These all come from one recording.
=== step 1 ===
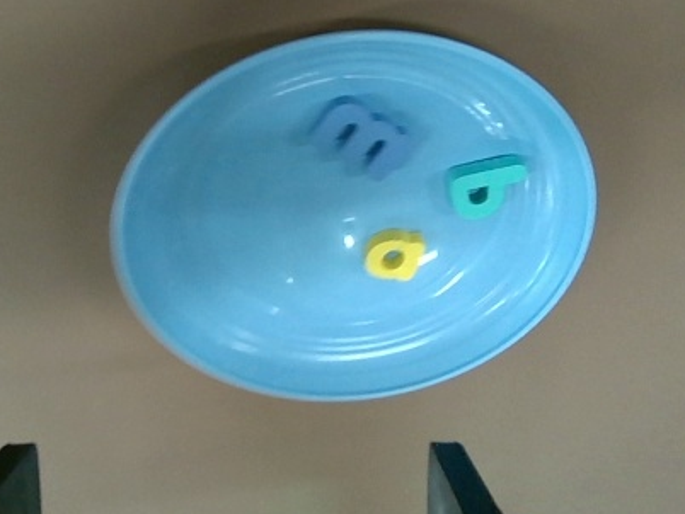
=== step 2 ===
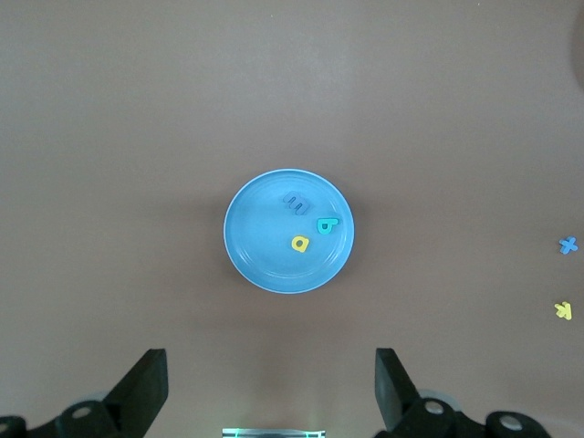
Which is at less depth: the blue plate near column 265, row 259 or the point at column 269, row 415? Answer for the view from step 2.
blue plate near column 265, row 259

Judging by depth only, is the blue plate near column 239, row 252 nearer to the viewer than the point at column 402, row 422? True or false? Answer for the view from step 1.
true

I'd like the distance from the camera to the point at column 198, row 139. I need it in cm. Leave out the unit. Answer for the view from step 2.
52.3

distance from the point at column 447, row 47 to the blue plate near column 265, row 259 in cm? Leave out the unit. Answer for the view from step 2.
41.1

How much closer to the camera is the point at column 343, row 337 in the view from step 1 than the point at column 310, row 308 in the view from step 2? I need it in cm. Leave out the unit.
26.2

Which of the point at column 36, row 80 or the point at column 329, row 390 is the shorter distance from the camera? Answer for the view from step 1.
point at column 36, row 80

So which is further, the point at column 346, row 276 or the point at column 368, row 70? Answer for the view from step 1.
point at column 346, row 276

